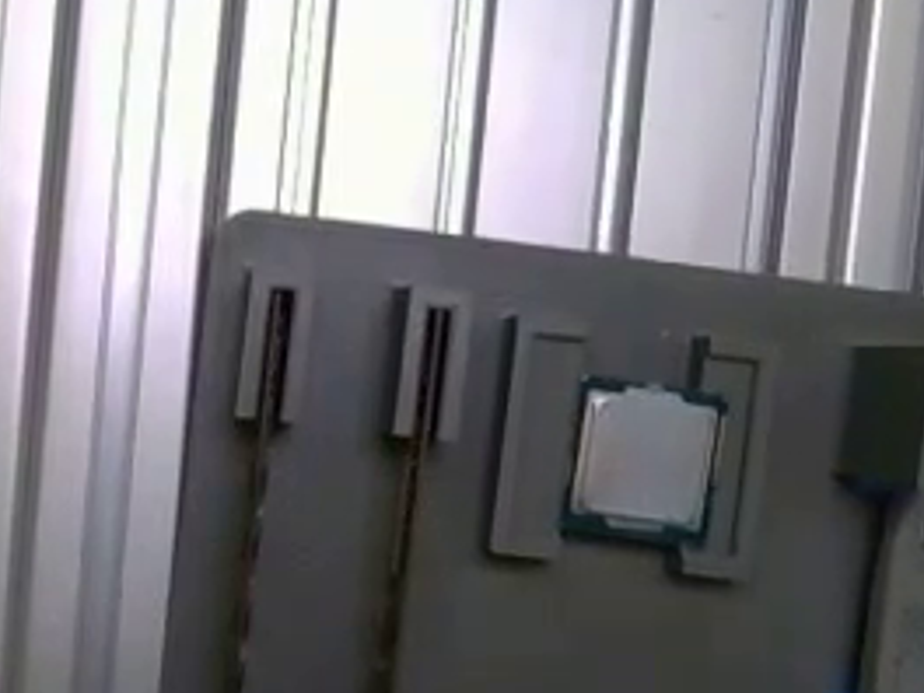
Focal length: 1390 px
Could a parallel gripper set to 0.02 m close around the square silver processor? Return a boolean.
False
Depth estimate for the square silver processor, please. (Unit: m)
The depth is 0.327 m.
